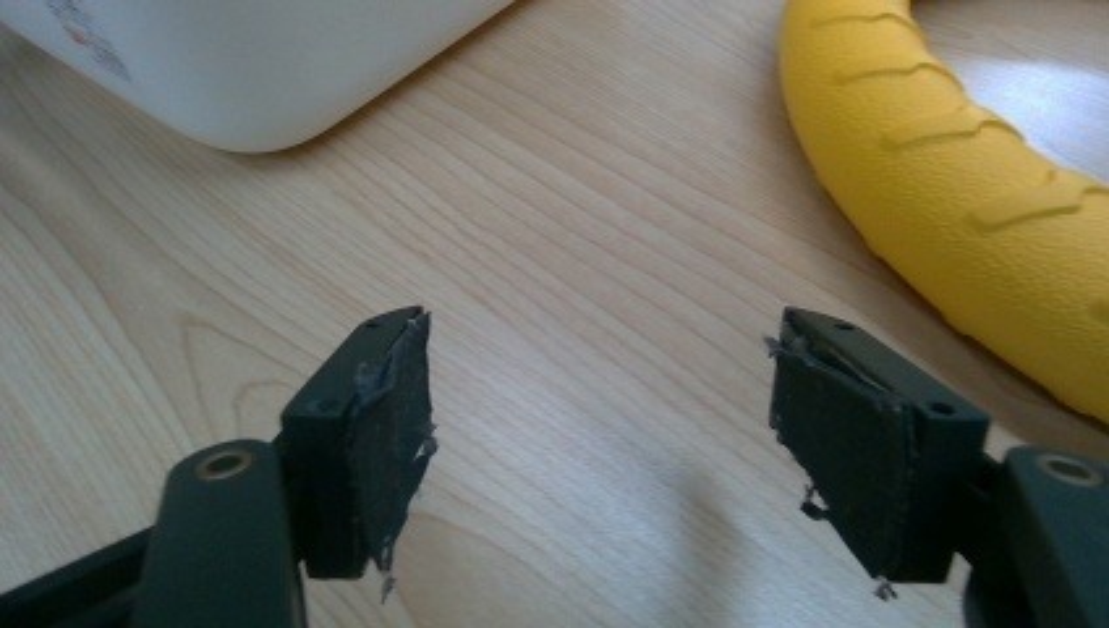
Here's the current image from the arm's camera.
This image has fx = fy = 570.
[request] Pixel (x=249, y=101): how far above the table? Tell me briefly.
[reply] Its height is 2.6 centimeters.
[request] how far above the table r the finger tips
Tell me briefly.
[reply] I'd estimate 3.0 centimeters.
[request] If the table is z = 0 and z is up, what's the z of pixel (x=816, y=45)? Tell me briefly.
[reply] It's 3.3 centimeters up.
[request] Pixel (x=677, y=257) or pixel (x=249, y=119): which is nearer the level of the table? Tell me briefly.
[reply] Pixel (x=677, y=257) is lower.
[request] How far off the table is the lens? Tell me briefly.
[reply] The camera is at 12.7 centimeters.
